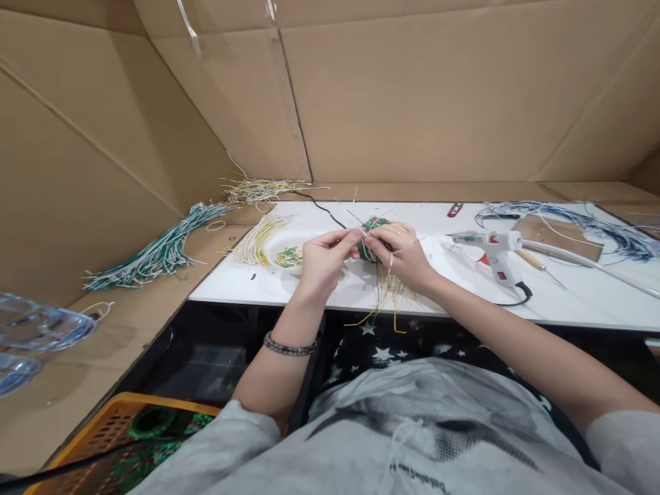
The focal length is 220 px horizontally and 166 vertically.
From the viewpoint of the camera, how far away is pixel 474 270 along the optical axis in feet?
1.14

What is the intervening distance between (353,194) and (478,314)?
526mm

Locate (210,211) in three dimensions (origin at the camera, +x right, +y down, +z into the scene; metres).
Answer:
(-0.310, -0.126, 0.599)

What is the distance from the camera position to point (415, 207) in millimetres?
555

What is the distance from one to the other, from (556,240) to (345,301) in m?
0.43

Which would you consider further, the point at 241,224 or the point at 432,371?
the point at 241,224

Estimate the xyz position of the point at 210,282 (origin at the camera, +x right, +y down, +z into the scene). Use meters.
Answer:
(-0.204, 0.081, 0.397)

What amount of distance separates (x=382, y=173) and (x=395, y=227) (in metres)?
0.52

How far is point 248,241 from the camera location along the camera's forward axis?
465mm

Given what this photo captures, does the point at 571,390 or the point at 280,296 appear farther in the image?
the point at 280,296

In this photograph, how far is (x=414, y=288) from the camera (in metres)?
0.28

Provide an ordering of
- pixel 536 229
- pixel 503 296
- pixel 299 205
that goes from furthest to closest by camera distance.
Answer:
pixel 299 205
pixel 536 229
pixel 503 296

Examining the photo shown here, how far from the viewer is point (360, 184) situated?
72.3cm

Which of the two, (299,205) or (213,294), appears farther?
(299,205)

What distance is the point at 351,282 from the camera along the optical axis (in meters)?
0.35

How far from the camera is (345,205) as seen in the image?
1.960 feet

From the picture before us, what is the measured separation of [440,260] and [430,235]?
8.9 cm

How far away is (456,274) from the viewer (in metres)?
0.35

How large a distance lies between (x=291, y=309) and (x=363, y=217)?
1.136ft

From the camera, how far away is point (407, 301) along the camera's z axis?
0.31 m

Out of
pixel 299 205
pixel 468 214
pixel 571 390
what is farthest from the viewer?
pixel 299 205

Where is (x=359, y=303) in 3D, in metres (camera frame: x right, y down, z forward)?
(0.045, 0.111, 0.323)

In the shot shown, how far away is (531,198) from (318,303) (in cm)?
66.5
